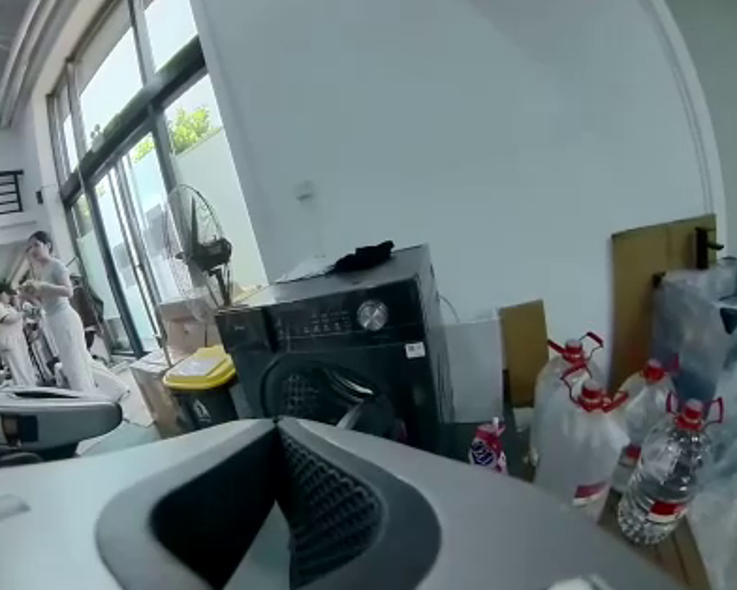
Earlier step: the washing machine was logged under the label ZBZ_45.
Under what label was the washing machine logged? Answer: The washing machine was logged under the label ZBZ_45.
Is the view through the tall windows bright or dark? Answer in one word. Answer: Bright
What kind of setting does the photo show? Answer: It shows an indoor room with a plain pale wall and tall windows.
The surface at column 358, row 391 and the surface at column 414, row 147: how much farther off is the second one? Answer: approximately 50.5 cm
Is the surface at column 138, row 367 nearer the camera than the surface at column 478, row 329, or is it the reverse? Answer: the surface at column 478, row 329
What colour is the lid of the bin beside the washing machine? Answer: Yellow
